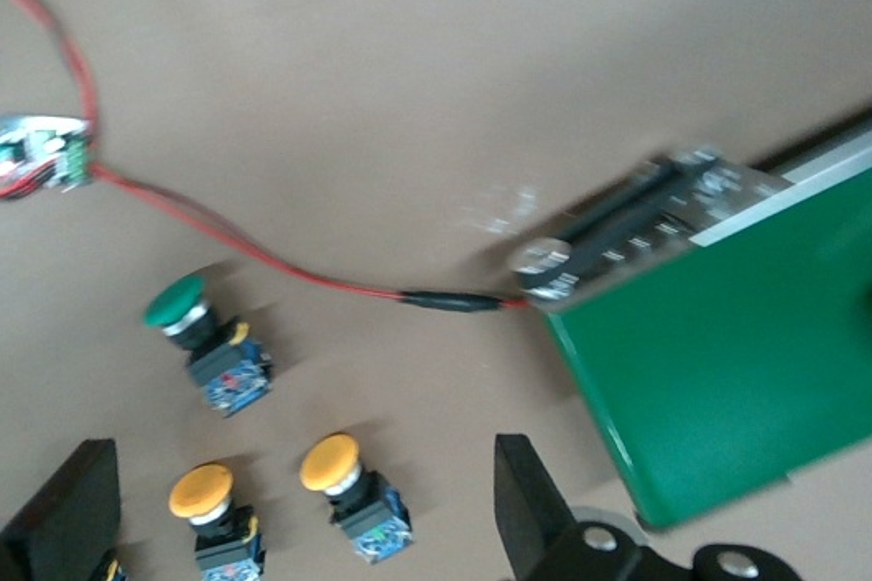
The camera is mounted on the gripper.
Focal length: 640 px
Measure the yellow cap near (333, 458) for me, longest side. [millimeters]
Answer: roughly 39 millimeters
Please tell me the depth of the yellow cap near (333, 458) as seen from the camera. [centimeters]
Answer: roughly 38.5 centimeters
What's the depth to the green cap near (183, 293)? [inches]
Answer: roughly 13.8 inches
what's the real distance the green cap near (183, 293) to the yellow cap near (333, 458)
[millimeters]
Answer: roughly 136 millimeters
